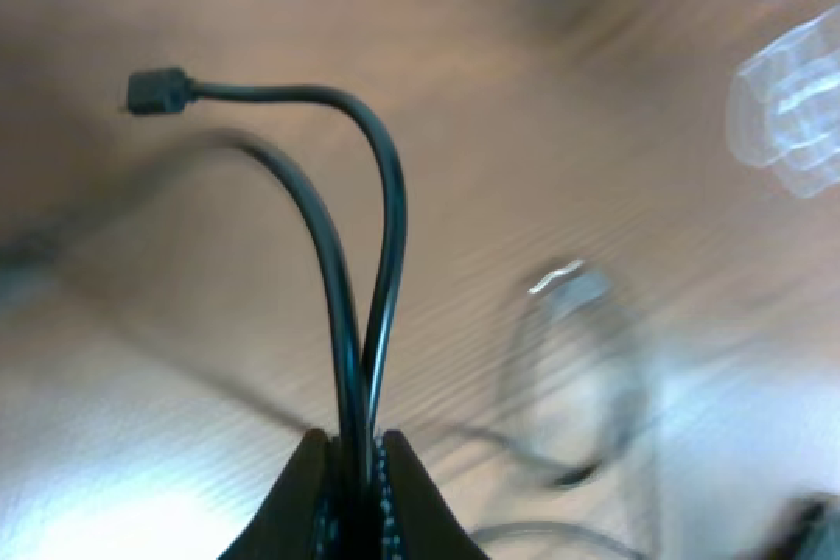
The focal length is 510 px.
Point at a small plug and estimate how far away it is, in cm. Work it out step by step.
Position in the image: (161, 94)
Edge pixels: (128, 93), (191, 89)
Size in pixels = √((191 - 128)² + (93 - 89)²) = 63 px
Actual size ≈ 2.4 cm
Depth = focal length · actual size / size in pixels = 510 · 2.4 / 63 = 19.4 cm
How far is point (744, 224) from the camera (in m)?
0.459
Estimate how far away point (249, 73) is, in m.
0.223
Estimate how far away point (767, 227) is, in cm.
48.4
